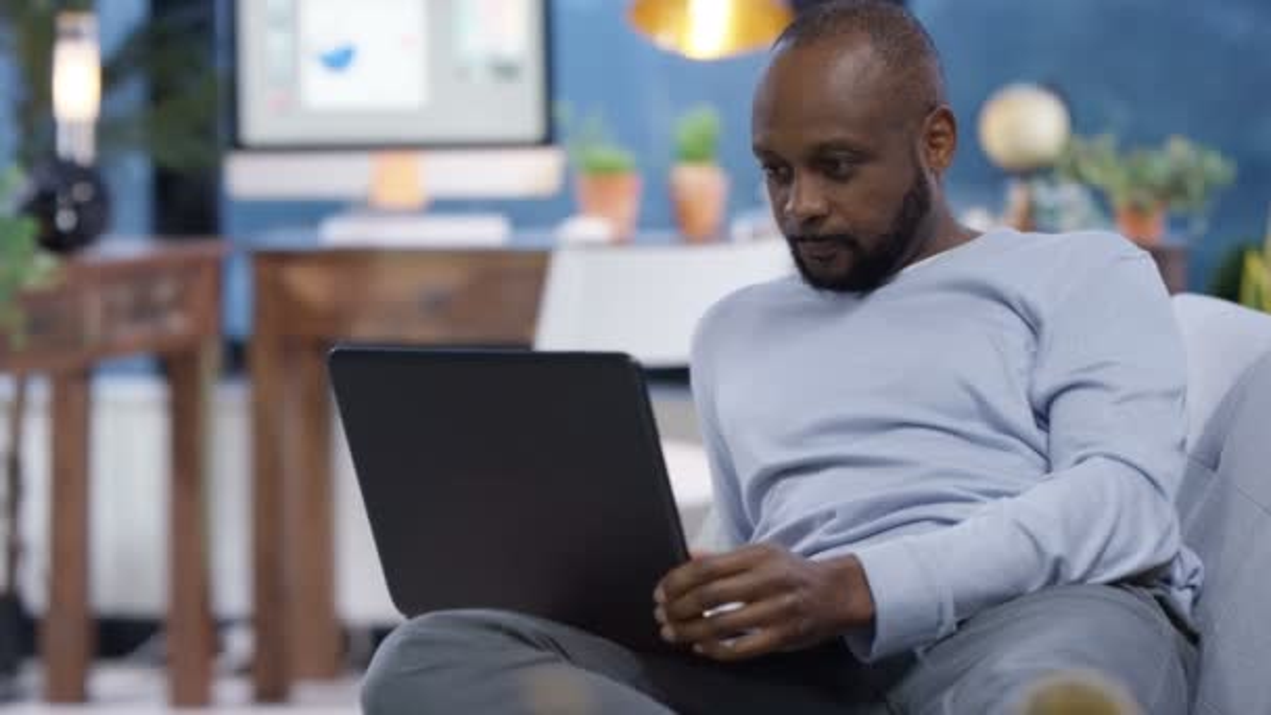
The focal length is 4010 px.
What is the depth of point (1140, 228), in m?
6.733
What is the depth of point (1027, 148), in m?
6.847
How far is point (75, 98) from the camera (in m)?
6.357
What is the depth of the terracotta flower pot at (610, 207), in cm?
694.5
